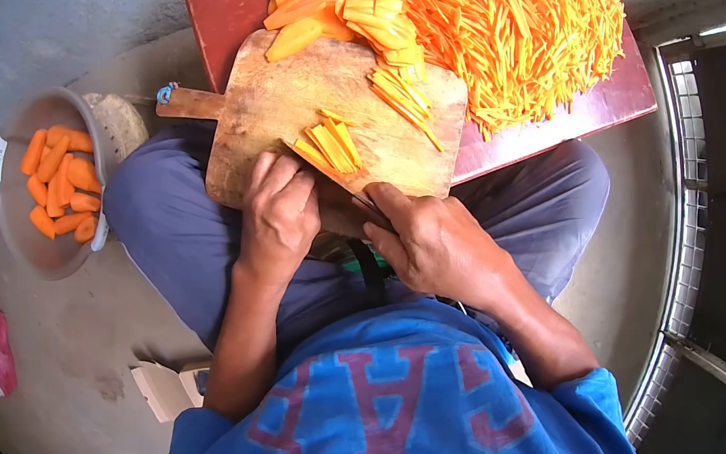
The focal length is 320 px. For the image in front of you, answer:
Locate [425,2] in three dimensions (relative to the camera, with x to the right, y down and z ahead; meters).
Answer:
(0.086, -0.277, 0.318)

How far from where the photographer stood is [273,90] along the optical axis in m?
0.346

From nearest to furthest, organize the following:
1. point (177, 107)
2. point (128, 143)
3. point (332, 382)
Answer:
point (332, 382) → point (177, 107) → point (128, 143)

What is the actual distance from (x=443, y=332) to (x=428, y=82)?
0.294 m

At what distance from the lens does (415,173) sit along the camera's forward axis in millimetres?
377

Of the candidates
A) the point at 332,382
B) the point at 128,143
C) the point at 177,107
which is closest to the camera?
the point at 332,382

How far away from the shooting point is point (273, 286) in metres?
0.316

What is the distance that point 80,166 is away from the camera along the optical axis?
1.376 ft

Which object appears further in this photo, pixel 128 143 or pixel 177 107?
pixel 128 143

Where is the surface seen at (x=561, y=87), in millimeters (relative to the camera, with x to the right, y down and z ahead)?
(327, -222, 404)

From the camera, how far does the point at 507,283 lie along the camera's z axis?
0.846ft

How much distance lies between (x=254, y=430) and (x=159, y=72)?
974mm

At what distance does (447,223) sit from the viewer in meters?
0.260

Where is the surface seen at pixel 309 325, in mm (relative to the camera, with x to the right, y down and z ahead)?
(-65, 122, 375)

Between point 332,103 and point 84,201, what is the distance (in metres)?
0.505

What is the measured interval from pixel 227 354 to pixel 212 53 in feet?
1.275

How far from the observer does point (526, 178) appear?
1.462 ft

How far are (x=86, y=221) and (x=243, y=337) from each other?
435mm

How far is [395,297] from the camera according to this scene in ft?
1.283

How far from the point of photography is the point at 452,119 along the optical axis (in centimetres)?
37.2

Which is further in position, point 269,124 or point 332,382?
point 269,124

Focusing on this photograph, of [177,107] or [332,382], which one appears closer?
[332,382]

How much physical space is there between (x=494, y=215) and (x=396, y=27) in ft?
0.974
